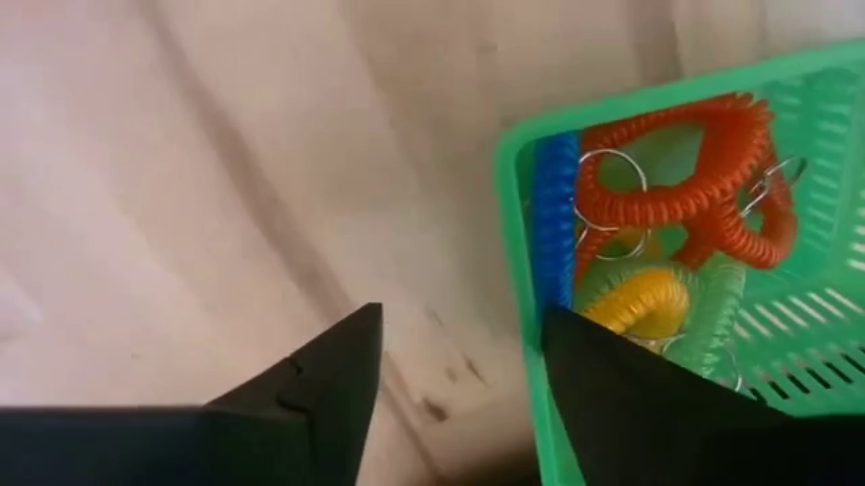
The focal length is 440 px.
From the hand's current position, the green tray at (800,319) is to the right.
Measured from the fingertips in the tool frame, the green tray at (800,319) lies 12.4 cm to the right, 2.4 cm down and 4.1 cm forward.
